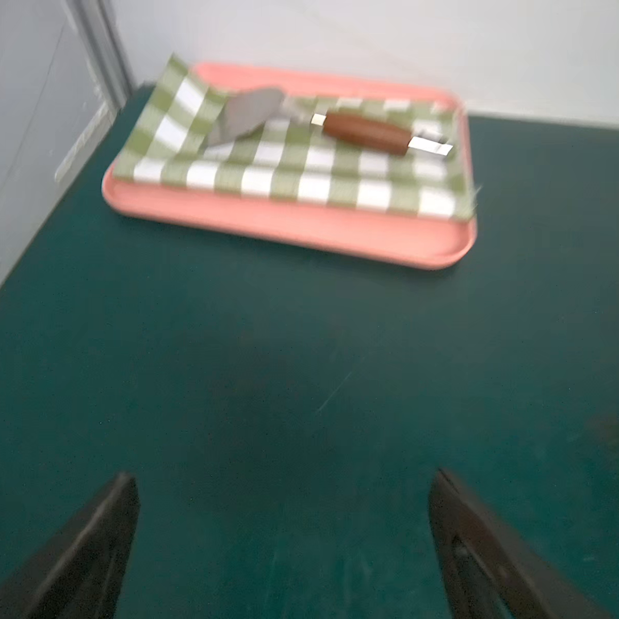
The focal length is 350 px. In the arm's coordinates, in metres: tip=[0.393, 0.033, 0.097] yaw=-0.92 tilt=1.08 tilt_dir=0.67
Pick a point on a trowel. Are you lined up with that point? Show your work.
Trowel: at (365, 131)
Spot straight below the gripper: (287, 527)
Offset right in the picture ≈ 0.074 m
Offset up in the picture ≈ 0.289 m
Picture right, in the arm's axes = (cos(yaw), sin(yaw)) = (cos(-0.92), sin(-0.92)) = (0.606, -0.796)
Picture up, in the arm's axes = (-sin(yaw), cos(yaw)) = (0.796, 0.606)
Move = offset right · picture right + offset up · picture up = 0.074 · (0.606, -0.796) + 0.289 · (0.796, 0.606) = (0.275, 0.116) m
Goal = tip + move = (0.393, 0.033) + (0.275, 0.116) = (0.668, 0.149) m
Length of the move = √(0.275² + 0.116²) = 0.298 m
Lined up (within 0.02 m)? 0.298 ≥ 0.02, so no
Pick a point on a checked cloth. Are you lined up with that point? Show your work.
Checked cloth: at (327, 185)
Spot straight below the gripper: (287, 527)
Offset right in the picture ≈ 0.035 m
Offset up in the picture ≈ 0.228 m
Picture right, in the arm's axes = (cos(yaw), sin(yaw)) = (cos(-0.92), sin(-0.92)) = (0.606, -0.796)
Picture up, in the arm's axes = (-sin(yaw), cos(yaw)) = (0.796, 0.606)
Move = offset right · picture right + offset up · picture up = 0.035 · (0.606, -0.796) + 0.228 · (0.796, 0.606) = (0.203, 0.110) m
Goal = tip + move = (0.393, 0.033) + (0.203, 0.110) = (0.596, 0.143) m
Length of the move = √(0.203² + 0.110²) = 0.231 m
Lined up (within 0.02 m)? 0.231 ≥ 0.02, so no
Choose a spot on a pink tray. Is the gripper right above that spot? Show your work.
Pink tray: at (273, 223)
Spot straight below the gripper: (287, 527)
Offset right in the picture ≈ -0.010 m
Offset up in the picture ≈ 0.198 m
Picture right, in the arm's axes = (cos(yaw), sin(yaw)) = (cos(-0.92), sin(-0.92)) = (0.606, -0.796)
Picture up, in the arm's axes = (-sin(yaw), cos(yaw)) = (0.796, 0.606)
Move = offset right · picture right + offset up · picture up = -0.010 · (0.606, -0.796) + 0.198 · (0.796, 0.606) = (0.152, 0.128) m
Goal = tip + move = (0.393, 0.033) + (0.152, 0.128) = (0.545, 0.161) m
Length of the move = √(0.152² + 0.128²) = 0.199 m
Lined up (within 0.02 m)? 0.199 ≥ 0.02, so no
